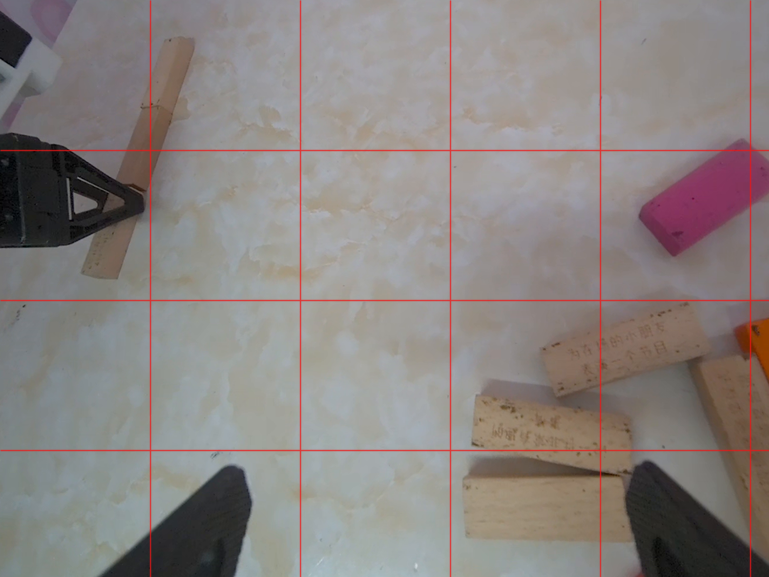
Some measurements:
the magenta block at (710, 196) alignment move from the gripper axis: 5.6 inches right, then 1.0 inches up
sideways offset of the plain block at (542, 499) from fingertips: 2.1 inches right
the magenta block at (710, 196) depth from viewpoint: 8.0 inches
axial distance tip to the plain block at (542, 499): 2.3 inches
